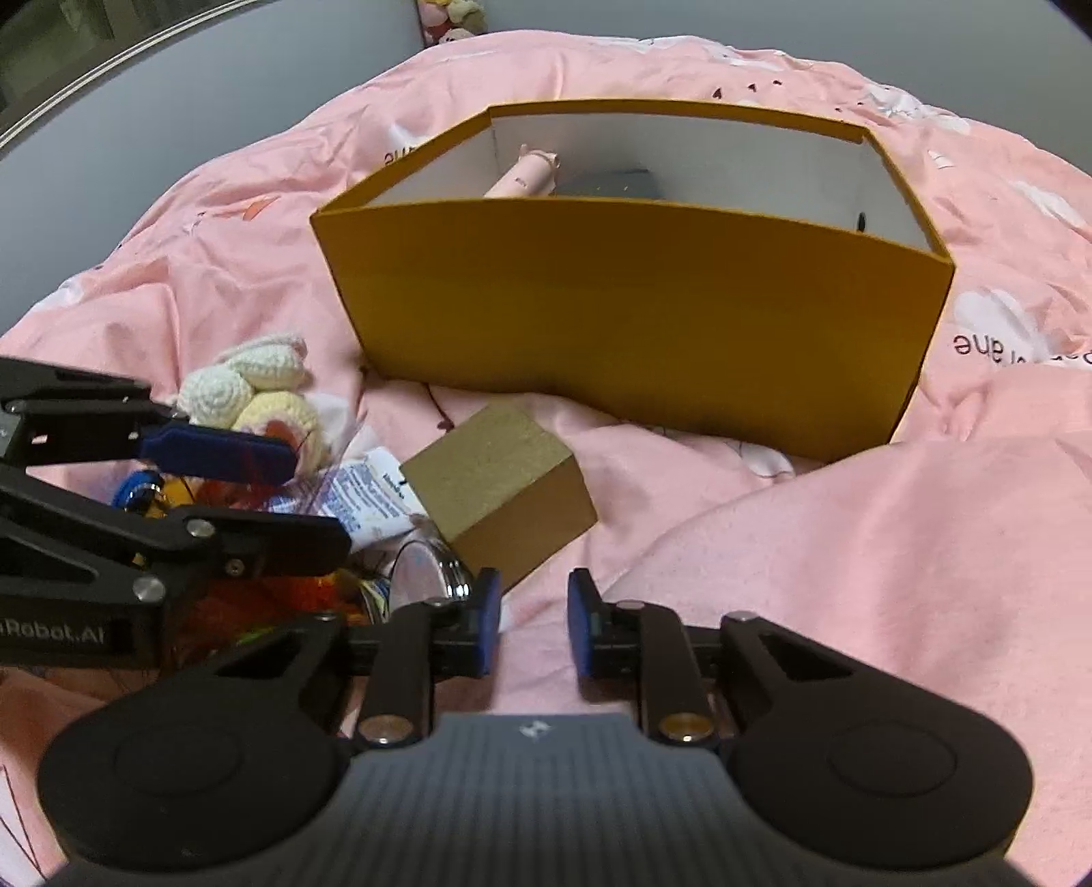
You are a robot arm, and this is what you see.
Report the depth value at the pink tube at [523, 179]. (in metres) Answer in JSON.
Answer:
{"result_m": 0.319}
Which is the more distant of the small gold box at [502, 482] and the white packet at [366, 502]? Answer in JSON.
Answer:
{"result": "white packet"}
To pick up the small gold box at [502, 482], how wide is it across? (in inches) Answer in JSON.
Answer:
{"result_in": 2.3}
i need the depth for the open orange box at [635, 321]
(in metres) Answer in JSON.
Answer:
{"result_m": 0.206}
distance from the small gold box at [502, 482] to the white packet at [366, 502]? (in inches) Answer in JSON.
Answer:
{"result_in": 3.2}
